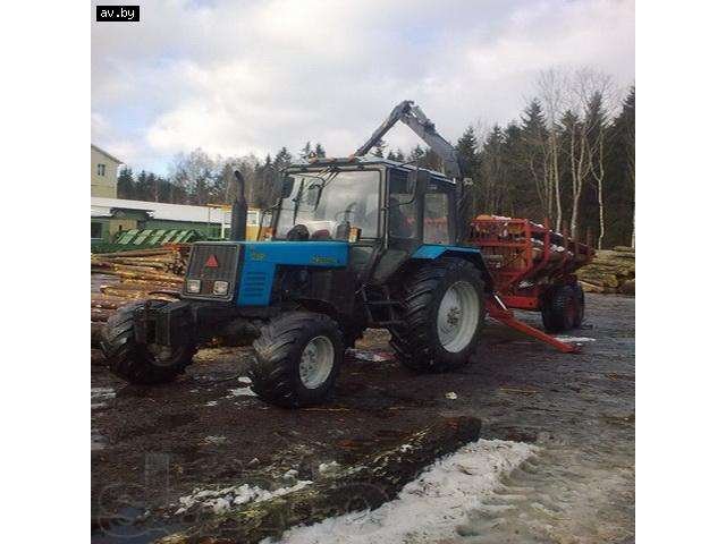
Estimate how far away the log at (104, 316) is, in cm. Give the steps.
Edge pixels: (90, 310), (115, 311)
Physical size ≈ 19.6 cm
Size in the image = √((115 - 90)² + (311 - 310)²) = 25 px
Focal length ≈ 620 px
Depth = focal length · physical size / size in the image = 620 · 19.6 / 25 = 486.1 cm
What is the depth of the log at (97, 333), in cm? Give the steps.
Edge pixels: (97, 322), (95, 348)
Physical size ≈ 19.5 cm
Size in the image = √((97 - 95)² + (348 - 322)²) = 26 px
Depth = focal length · physical size / size in the image = 620 · 19.5 / 26 = 465.0 cm
